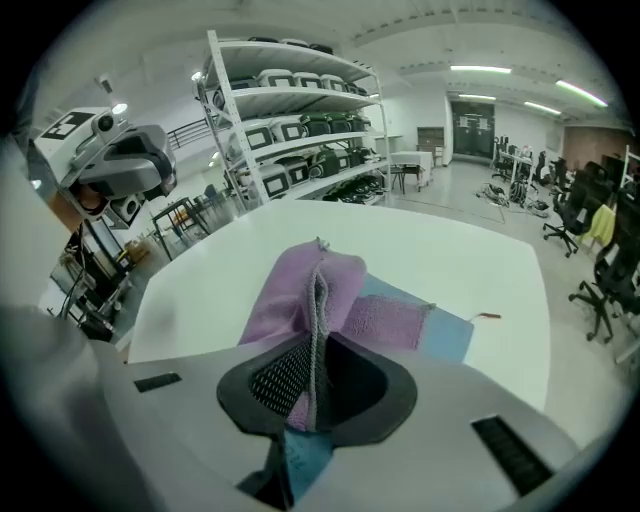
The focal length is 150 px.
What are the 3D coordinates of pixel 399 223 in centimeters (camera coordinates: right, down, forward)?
(13.5, -5.9, 23.7)

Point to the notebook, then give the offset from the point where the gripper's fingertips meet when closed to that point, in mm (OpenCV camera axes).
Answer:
(445, 335), offset (110, 11, -11)

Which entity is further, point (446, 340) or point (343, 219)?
point (343, 219)

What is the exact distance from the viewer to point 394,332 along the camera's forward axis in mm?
115

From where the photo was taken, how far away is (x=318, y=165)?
51.19 inches

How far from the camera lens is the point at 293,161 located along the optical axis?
48.26 inches

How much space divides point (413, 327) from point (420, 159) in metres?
2.904

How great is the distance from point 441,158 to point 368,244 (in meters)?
5.821

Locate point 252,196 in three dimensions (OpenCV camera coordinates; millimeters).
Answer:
(-545, -491, 1100)

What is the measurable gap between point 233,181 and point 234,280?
1.390 metres

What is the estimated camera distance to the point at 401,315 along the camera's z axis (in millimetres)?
123

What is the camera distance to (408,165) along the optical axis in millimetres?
2185

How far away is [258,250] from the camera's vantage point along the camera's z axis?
0.963 feet

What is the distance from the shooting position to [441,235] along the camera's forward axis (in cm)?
18.8

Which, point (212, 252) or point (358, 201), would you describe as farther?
point (358, 201)

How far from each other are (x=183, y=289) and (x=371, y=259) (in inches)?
15.02

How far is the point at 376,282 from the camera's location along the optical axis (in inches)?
6.08
